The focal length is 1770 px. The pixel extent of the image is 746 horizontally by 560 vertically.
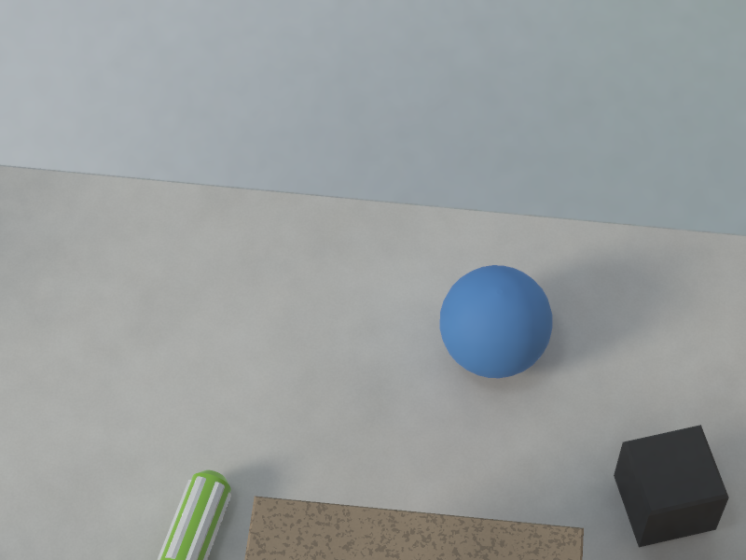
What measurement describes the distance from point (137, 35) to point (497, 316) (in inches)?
42.78

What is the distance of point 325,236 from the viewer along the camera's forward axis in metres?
0.719

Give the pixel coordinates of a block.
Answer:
[670, 485]

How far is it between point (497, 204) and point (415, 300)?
2.883ft

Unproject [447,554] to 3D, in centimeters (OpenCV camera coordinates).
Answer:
(2.3, 8.6, 55.3)

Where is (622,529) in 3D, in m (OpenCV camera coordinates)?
(0.091, 0.091, 0.650)

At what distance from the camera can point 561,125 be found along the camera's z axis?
162.0cm

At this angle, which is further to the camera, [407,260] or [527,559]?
[407,260]

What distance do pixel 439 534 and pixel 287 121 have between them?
109.3cm

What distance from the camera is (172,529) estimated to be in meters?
0.636

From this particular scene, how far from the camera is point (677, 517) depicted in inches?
24.80

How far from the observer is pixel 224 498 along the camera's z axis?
64.5 centimetres

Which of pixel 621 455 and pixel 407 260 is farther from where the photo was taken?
pixel 407 260

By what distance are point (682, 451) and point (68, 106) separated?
3.581 ft

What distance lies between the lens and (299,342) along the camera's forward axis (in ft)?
2.271

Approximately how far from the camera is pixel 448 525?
558 millimetres

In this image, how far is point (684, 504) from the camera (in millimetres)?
624

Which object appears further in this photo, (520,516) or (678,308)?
(678,308)
